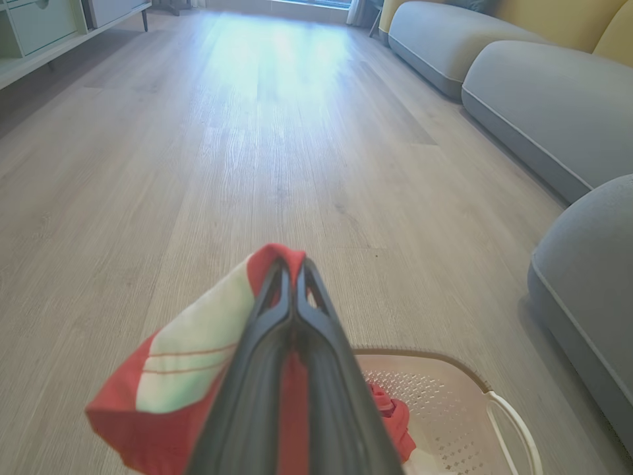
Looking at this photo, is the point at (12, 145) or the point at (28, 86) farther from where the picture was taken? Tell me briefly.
The point at (28, 86) is the farther one.

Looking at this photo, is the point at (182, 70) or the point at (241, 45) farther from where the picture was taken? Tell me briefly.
The point at (241, 45) is the farther one.

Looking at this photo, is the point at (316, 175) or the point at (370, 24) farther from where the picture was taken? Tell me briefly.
The point at (370, 24) is the farther one.

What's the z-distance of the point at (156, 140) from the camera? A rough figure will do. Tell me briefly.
It's about 105 cm away.

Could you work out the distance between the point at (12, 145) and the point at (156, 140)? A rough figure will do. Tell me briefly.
I get 42 cm.

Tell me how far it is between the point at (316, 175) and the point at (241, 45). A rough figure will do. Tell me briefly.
I'd say 158 cm.

